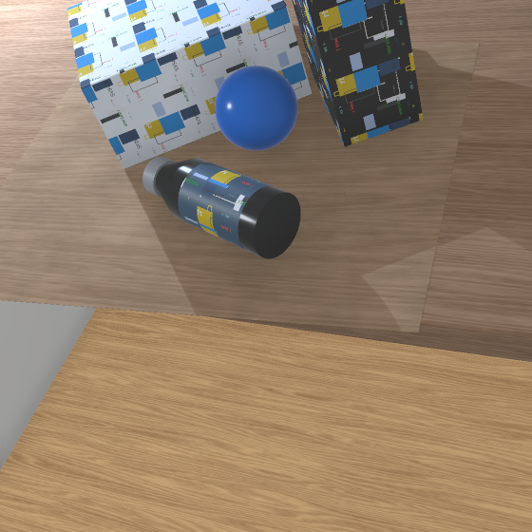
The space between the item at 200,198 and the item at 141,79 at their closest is 5.0 cm.
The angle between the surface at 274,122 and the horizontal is 83 deg.
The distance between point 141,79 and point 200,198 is 13.3 cm.
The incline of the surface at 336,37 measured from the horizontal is 90 deg.
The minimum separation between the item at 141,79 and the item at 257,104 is 0.4 cm.
